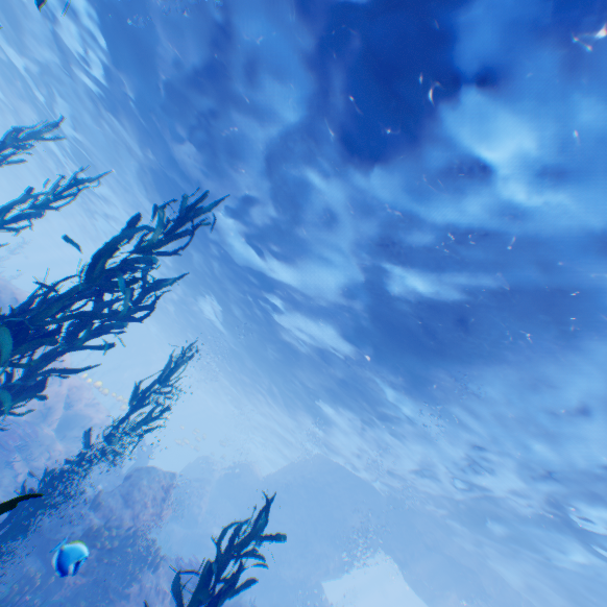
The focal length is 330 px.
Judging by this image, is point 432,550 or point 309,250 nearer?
point 309,250

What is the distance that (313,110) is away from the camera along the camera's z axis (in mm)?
7981

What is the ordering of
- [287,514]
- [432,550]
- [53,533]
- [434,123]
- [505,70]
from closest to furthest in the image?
1. [505,70]
2. [434,123]
3. [53,533]
4. [432,550]
5. [287,514]

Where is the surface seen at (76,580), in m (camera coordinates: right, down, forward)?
(-6.36, 7.76, 8.86)

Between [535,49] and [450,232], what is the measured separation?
11.0 feet

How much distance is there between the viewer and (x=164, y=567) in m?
10.7

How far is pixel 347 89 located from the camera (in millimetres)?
7155

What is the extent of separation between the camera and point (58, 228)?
42.6 meters

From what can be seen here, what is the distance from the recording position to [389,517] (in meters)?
23.6

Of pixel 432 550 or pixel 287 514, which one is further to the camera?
pixel 287 514

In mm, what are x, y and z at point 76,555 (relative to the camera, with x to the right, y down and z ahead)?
(-3104, 3446, 4333)

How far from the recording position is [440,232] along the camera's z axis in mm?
7889

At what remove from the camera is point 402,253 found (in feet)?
29.6

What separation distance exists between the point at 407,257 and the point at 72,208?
108ft

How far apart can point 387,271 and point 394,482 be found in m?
17.4

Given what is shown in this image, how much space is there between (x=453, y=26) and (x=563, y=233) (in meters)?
3.98

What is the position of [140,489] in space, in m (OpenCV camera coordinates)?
(-5.98, 6.81, 11.75)

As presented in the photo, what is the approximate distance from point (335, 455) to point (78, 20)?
28.5 meters

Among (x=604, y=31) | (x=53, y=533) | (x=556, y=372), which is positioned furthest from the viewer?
(x=53, y=533)

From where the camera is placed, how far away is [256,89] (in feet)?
28.3

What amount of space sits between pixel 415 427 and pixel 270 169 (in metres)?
12.1

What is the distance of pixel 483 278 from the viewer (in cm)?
796

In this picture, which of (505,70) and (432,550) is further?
(432,550)
